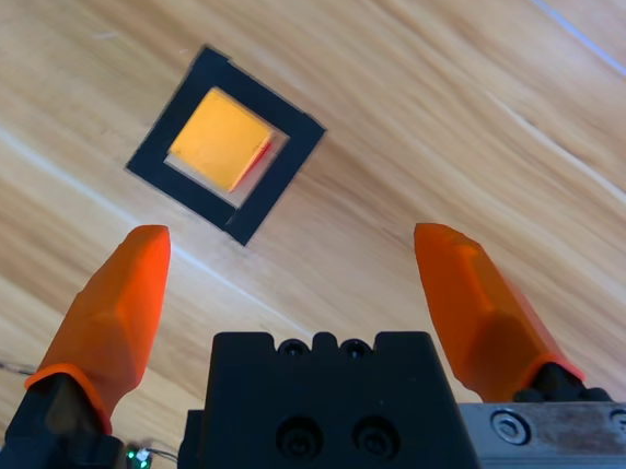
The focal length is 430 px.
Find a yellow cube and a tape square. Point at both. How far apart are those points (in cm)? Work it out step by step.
Yellow cube: at (219, 140), depth: about 22.5 cm
Tape square: at (281, 188), depth: about 30.8 cm
Gap in the image plane: about 3.9 cm
Depth gap = 30.8 - 22.5 = 8.3 cm
Distance = sqrt(gap in the image plane^2 + depth gap^2) = sqrt(3.9^2 + 8.3^2) = 9.2 cm
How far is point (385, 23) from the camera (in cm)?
29.4
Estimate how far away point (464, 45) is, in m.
0.30
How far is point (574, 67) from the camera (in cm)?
30.1
